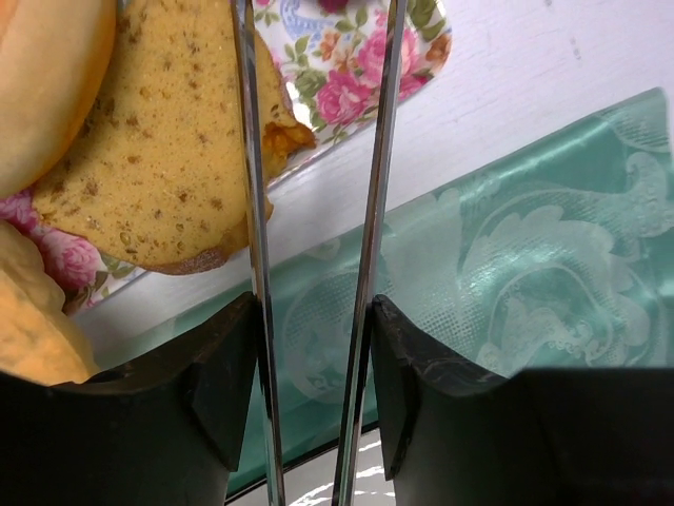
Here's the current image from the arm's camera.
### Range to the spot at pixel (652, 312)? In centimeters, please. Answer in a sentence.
Relative to the camera, the spot at pixel (652, 312) sits at a depth of 25.0 cm.

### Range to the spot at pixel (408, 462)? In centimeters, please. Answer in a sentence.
Seen from the camera, the spot at pixel (408, 462) lies at a depth of 8.0 cm.

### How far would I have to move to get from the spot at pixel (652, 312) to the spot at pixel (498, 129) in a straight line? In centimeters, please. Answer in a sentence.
The spot at pixel (652, 312) and the spot at pixel (498, 129) sit about 15.1 cm from each other.

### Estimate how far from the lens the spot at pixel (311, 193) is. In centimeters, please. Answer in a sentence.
The spot at pixel (311, 193) has a depth from the camera of 20.4 cm.

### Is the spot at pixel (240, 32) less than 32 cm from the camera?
yes

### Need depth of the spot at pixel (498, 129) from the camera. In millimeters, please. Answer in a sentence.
Measured from the camera, the spot at pixel (498, 129) is 218 mm away.

